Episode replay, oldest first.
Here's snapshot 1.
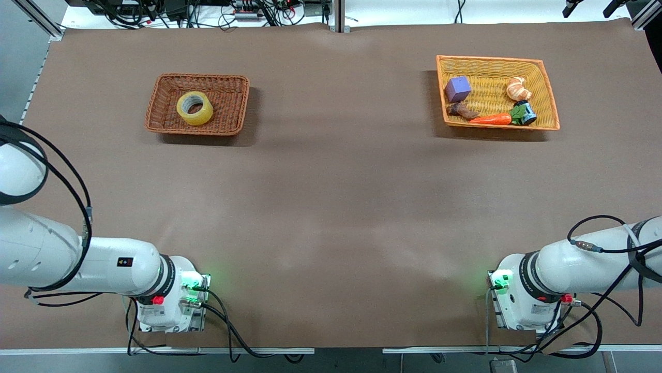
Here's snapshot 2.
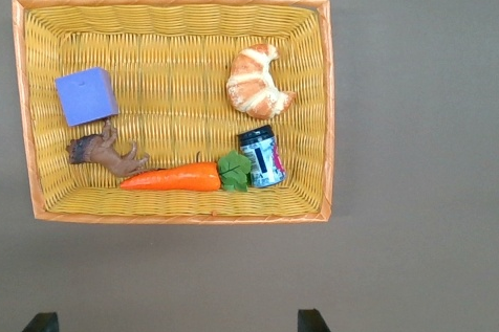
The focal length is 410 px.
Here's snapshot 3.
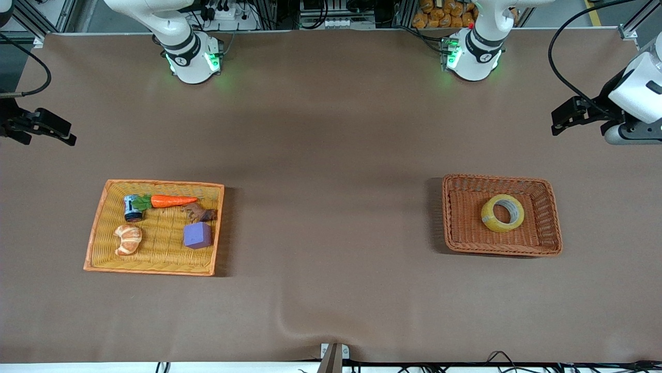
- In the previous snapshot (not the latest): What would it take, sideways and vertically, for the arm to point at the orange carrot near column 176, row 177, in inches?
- 1.1 in to the left; 0.1 in up
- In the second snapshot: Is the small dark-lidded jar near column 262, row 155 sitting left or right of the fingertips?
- Right
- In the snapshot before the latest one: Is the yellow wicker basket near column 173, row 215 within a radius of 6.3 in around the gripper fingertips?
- Nope
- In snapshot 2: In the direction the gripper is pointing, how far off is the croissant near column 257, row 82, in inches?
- 14.8 in
